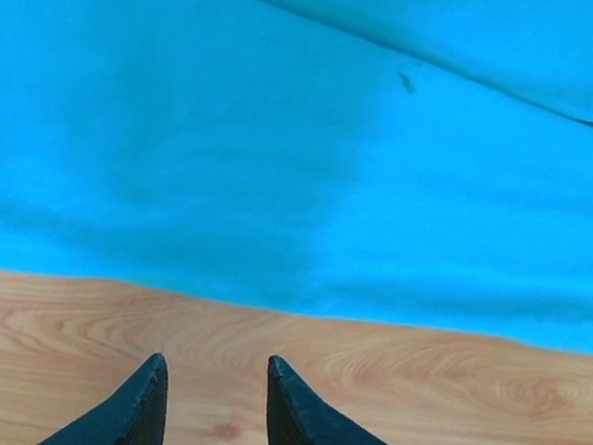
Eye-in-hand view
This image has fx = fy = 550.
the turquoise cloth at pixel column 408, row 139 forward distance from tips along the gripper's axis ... 10 cm
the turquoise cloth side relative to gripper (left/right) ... Right
